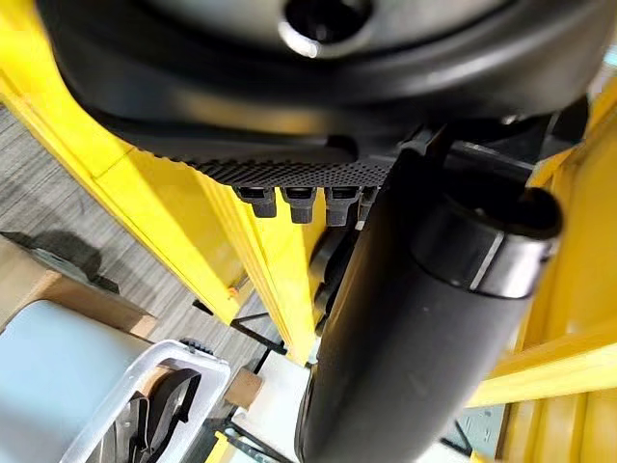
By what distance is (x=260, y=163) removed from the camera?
0.074 metres

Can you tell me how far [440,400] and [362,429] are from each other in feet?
0.082

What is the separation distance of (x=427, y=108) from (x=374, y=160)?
2.1 cm

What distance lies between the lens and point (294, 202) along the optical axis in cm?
14.0

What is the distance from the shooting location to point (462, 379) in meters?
0.065

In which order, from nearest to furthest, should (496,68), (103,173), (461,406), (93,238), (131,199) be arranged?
(496,68)
(461,406)
(103,173)
(131,199)
(93,238)

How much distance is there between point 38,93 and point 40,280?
391 mm

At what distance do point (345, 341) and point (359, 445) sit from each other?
0.034m

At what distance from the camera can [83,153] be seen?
1.779ft

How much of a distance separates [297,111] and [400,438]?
0.274ft

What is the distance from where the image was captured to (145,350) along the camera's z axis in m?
0.533

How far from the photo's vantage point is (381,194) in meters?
0.064

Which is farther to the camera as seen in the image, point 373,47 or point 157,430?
point 157,430

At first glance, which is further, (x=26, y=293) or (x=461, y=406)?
(x=26, y=293)

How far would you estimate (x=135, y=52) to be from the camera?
4.5 centimetres

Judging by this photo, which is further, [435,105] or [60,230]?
[60,230]

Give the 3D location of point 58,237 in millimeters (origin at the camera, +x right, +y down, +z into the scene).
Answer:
(-660, -13, 727)

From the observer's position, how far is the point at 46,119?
1.556 feet

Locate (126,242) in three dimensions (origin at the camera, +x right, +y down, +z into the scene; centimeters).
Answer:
(-60.6, -0.1, 90.7)

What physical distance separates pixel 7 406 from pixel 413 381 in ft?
2.606

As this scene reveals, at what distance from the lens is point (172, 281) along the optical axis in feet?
3.793

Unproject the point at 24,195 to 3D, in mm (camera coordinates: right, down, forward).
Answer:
(-651, -104, 631)

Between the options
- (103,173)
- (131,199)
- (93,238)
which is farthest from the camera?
(93,238)
